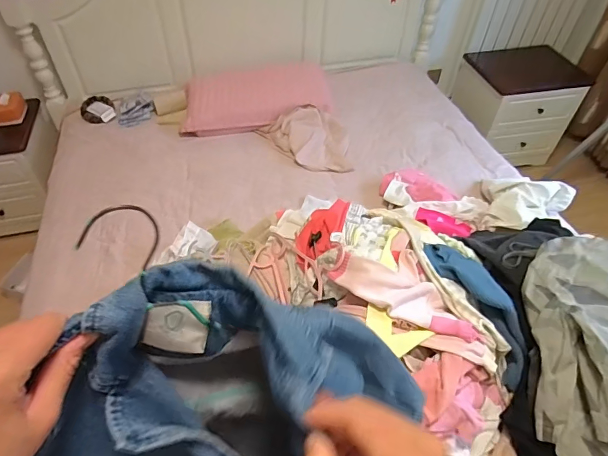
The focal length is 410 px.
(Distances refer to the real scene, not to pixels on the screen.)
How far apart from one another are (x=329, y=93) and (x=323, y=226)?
109.3 centimetres

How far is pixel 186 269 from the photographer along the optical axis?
326 millimetres

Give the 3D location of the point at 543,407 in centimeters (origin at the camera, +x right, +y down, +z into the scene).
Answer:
(43.1, 32.5, 78.6)

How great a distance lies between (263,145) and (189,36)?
62.3 centimetres

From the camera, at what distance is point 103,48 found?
5.584ft

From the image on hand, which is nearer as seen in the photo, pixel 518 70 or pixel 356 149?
pixel 356 149

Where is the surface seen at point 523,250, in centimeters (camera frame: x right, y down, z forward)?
(52.0, 5.3, 103.4)

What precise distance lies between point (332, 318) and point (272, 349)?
0.089 meters

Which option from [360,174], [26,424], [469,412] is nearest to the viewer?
[26,424]

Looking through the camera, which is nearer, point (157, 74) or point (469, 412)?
point (469, 412)

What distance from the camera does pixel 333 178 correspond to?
1545 mm

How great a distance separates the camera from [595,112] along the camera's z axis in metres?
2.266

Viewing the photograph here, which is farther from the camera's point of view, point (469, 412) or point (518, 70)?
point (518, 70)

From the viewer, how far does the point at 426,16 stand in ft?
6.598

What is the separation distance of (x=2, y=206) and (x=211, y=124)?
0.984 m

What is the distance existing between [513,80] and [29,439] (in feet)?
7.910

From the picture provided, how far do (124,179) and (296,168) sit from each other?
64.7 cm

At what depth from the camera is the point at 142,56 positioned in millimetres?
1782

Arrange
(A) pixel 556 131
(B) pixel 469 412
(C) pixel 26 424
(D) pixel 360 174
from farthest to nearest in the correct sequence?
(A) pixel 556 131
(D) pixel 360 174
(B) pixel 469 412
(C) pixel 26 424

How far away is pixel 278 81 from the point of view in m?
1.893

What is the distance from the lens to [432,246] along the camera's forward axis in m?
0.957

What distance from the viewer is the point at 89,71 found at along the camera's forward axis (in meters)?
1.739

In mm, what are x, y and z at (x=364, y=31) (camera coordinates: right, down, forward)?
(280, -922, 1977)
